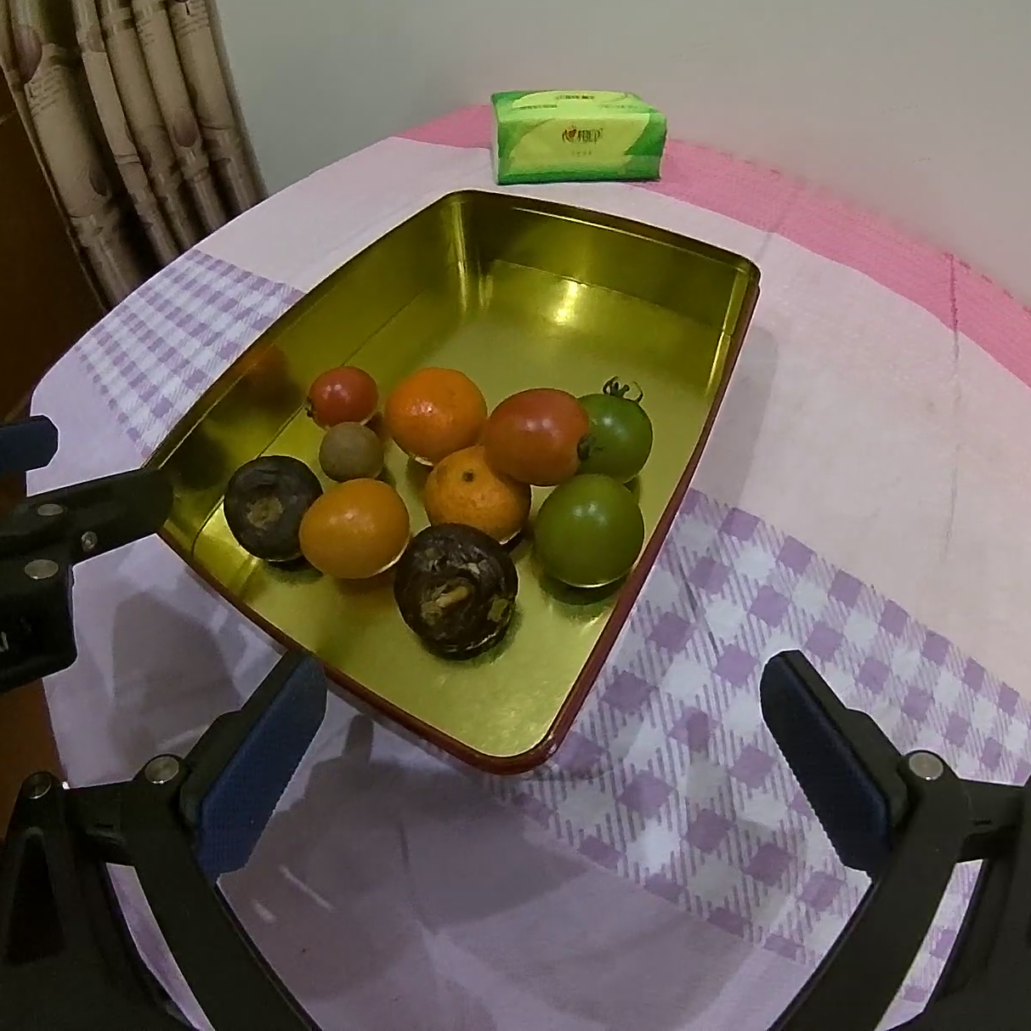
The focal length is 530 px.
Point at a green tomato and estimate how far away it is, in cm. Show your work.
Pixel: (587, 529)
Endpoints: (589, 474), (589, 587)
Apparent span = 587 - 474 = 113 px
Physical span ≈ 3.6 cm
Depth = focal length × physical span / apparent span = 530 × 3.6 / 113 = 16.9 cm
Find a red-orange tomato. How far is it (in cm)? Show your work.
Pixel: (535, 430)
Endpoints: (522, 481), (547, 388)
Apparent span = √((547 - 522)² + (481 - 388)²) = 96 px
Physical span ≈ 3.1 cm
Depth = focal length × physical span / apparent span = 530 × 3.1 / 96 = 17.1 cm
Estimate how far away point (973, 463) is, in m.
0.211
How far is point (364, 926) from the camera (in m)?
0.117
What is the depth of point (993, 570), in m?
0.178
